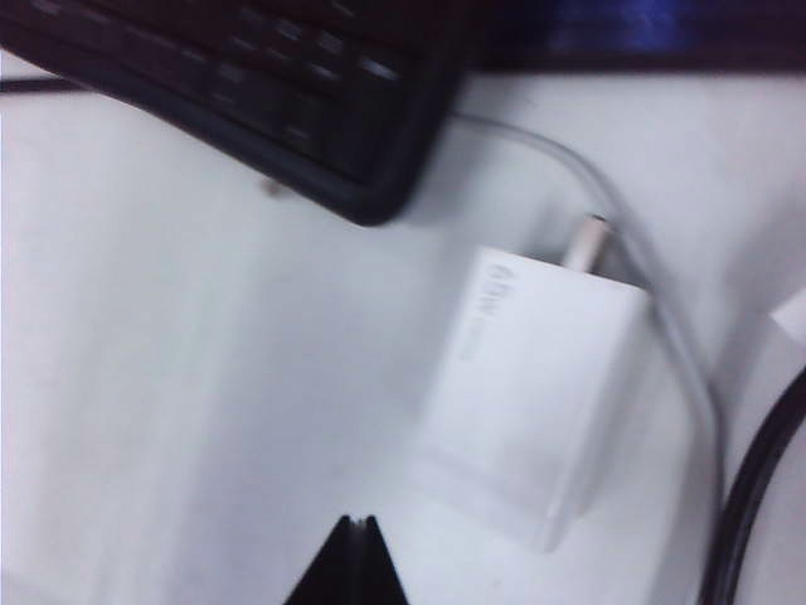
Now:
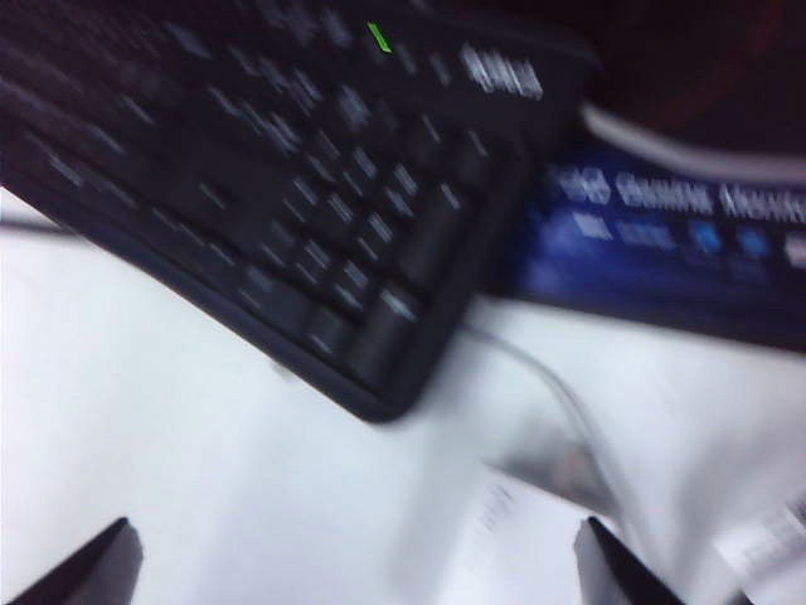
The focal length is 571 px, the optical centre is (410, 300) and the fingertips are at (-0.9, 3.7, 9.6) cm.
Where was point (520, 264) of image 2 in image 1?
[529, 20]
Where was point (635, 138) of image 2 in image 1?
out of view
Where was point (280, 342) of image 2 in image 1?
[258, 143]
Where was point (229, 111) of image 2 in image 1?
out of view
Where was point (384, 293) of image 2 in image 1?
[362, 59]
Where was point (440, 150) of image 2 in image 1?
out of view
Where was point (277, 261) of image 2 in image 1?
[248, 48]
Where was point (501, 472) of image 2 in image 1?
[501, 249]
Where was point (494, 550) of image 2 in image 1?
[493, 336]
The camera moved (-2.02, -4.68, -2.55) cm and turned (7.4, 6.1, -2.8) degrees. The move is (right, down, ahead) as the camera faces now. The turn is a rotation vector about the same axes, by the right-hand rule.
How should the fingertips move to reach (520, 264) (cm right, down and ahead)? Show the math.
Match in image 1: (529, 20)
Lens distortion: small
Without the rotation = (529, 20) rotated by (-7.4, -6.1, 2.8) degrees = (473, 114)
Shift in y = 114 - 264 = -150 px
Pixels from centre = 114 - 300 = -186 px
Depth = (focal length × move down - pixels from centre × move ahead) / shift = (571 × (-4.68) - (-186) × (-2.55)) / (-150) = (-2672.28 - 474.3) / (-150) = -3146.58 / (-150) = 21.0 cm
Right of the camera = (x - centre x) × depth / focal length = (520 - 410) × 21.0 / 571 = 4.0 cm
Down from the camera = (y - centre y) × depth / focal length = (264 - 300) × 21.0 / 571 = -1.3 cm
From the fingertips = (right, down, depth) - fingertips = (4.0, -1.3, 21.0) - (-0.9, 3.7, 9.6) = (4.9, -5.0, 11.4) cm
Between the fingers? no
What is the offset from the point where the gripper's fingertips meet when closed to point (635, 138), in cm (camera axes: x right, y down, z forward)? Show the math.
Match in image 1: out of view, so can't triangulate
Estimated depth ≈ 19.6 cm
Right of the camera = (x - centre x) × depth / focal length = (635 - 410) × 19.6 / 571 = 7.7 cm
Down from the camera = (y - centre y) × depth / focal length = (138 - 300) × 19.6 / 571 = -5.6 cm
From the fingertips = (right, down, depth) - fingertips = (7.7, -5.6, 19.6) - (-0.9, 3.7, 9.6) = (8.6, -9.3, 10.0) cm
Between the fingers? no
